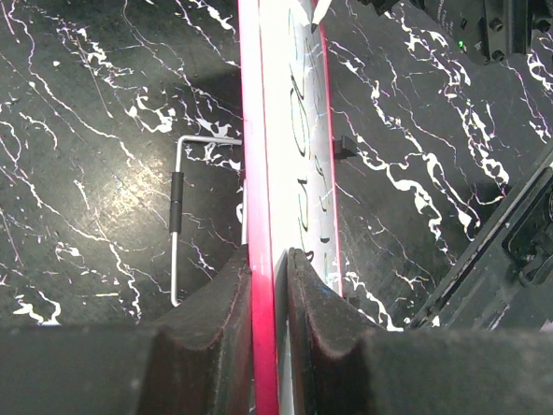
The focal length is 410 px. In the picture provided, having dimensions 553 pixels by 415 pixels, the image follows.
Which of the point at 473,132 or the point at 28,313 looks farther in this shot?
the point at 473,132

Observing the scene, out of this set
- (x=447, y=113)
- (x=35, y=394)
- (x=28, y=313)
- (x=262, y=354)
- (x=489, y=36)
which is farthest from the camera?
(x=447, y=113)

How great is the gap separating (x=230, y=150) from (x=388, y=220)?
0.594 ft

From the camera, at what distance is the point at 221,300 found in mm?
92

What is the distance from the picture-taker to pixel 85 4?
0.355 meters

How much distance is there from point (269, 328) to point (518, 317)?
1.524 feet

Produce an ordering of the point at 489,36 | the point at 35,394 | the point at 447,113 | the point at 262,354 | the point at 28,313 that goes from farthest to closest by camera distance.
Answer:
1. the point at 447,113
2. the point at 28,313
3. the point at 489,36
4. the point at 262,354
5. the point at 35,394

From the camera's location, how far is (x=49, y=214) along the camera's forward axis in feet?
1.085

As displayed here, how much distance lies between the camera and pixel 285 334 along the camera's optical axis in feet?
0.405

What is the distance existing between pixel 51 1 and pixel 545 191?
0.565m

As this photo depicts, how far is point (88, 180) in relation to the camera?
0.342 meters

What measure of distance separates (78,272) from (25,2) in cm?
23.4

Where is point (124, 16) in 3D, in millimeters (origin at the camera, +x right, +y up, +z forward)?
(-138, 174, 364)

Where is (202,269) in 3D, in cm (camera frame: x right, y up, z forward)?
(-6.7, -5.6, 36.4)

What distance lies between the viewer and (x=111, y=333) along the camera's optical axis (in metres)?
0.033

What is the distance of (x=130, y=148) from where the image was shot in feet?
1.165

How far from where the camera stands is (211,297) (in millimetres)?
94

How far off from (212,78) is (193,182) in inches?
4.04

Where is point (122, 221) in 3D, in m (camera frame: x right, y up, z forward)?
(-0.132, -0.012, 0.347)

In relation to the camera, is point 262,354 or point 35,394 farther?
point 262,354

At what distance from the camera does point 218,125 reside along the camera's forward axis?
38.1 cm

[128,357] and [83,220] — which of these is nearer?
[128,357]

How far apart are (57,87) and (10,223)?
0.394ft
